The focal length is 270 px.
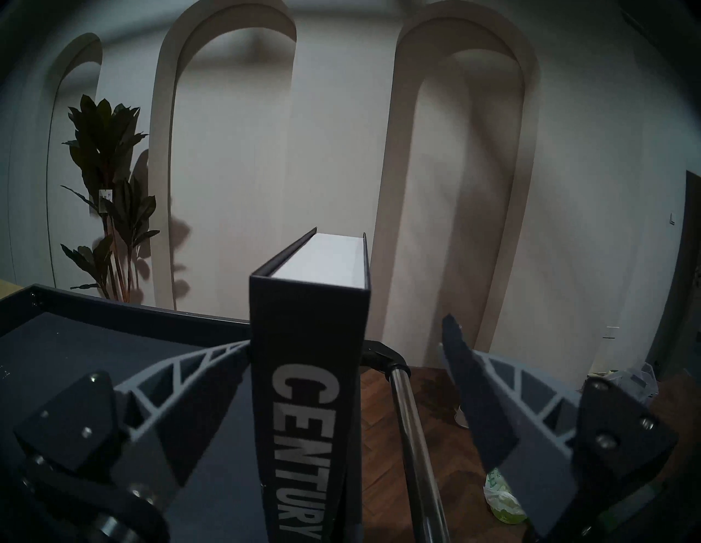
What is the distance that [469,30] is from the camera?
1.248m

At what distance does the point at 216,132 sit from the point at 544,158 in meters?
1.829

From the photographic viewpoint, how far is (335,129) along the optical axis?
1267mm

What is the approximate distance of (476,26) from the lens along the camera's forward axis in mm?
1236

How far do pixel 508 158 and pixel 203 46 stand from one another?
192.8 cm

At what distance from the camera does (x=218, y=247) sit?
1642mm

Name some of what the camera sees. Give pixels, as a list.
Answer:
- Century book [309,380]

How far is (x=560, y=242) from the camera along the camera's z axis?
1.350 metres

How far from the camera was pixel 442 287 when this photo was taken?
1652mm

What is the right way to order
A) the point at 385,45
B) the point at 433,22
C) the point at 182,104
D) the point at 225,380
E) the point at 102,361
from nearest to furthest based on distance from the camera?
the point at 225,380, the point at 102,361, the point at 385,45, the point at 433,22, the point at 182,104

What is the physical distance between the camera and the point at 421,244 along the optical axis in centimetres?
159.0

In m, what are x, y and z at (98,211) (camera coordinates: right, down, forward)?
(-1.353, -0.335, 1.235)

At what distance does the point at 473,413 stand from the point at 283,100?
5.616ft

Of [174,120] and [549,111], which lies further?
[174,120]

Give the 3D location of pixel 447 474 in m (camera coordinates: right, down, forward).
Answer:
(0.456, 0.913, 1.089)

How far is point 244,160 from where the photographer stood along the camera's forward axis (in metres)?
1.495

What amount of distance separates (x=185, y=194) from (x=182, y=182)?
0.257ft

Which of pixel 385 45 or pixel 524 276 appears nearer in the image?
pixel 385 45
